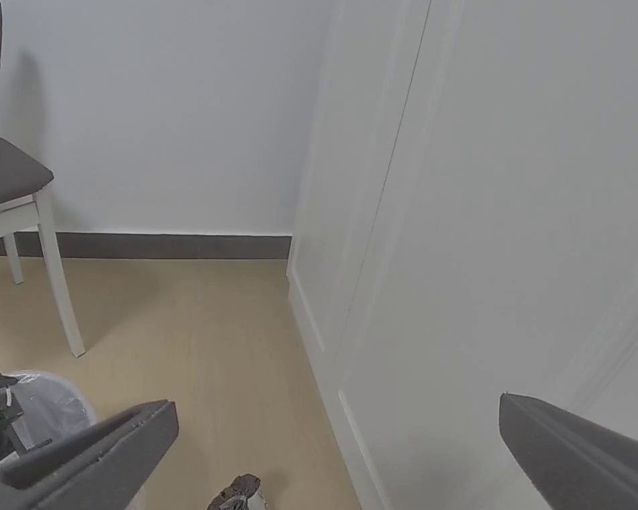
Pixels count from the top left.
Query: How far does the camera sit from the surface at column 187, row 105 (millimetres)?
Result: 863 millimetres.
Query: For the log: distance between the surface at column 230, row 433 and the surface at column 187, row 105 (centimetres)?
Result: 80.9 centimetres.
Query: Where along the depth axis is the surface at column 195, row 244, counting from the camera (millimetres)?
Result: 1095 millimetres.
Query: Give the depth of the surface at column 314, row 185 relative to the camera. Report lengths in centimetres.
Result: 76.3 centimetres.
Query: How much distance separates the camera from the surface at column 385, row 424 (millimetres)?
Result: 464 millimetres.
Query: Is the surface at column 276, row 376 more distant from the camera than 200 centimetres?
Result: No.
